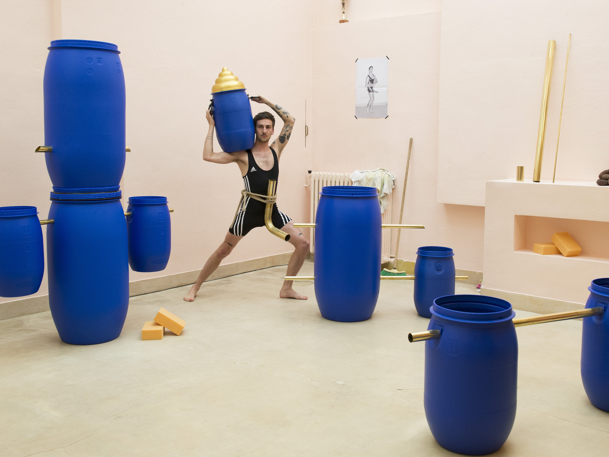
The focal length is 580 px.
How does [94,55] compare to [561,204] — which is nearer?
[94,55]

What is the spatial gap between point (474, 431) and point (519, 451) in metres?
0.26

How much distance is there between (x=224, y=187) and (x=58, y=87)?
2.24 m

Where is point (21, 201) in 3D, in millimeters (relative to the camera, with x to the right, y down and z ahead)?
(-1917, -182, 4049)

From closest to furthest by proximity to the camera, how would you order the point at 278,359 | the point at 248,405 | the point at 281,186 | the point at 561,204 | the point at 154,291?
the point at 248,405 < the point at 278,359 < the point at 561,204 < the point at 154,291 < the point at 281,186

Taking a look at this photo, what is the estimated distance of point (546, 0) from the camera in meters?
4.41

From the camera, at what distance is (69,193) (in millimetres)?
3355

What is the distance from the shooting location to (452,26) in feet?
16.2

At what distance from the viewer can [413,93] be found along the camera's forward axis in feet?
17.8

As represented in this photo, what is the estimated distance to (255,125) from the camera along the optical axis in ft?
14.8

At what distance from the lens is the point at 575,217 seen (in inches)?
156

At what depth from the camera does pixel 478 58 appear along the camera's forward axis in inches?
189

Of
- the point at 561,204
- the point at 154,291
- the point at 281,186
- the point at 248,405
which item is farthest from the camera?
the point at 281,186

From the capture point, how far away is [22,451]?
88.2 inches

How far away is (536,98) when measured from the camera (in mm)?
4560

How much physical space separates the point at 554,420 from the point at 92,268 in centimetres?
251

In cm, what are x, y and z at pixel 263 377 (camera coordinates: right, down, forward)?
(-20, 75, 294)

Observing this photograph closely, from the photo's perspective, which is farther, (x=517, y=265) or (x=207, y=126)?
(x=207, y=126)

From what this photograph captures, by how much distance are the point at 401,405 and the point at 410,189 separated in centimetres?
321

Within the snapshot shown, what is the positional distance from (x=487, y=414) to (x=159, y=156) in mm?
3557

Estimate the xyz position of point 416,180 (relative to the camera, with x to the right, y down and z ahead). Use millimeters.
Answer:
(1065, -457, 5486)

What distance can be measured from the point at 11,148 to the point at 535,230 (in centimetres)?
386

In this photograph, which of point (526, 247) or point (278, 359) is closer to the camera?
point (278, 359)
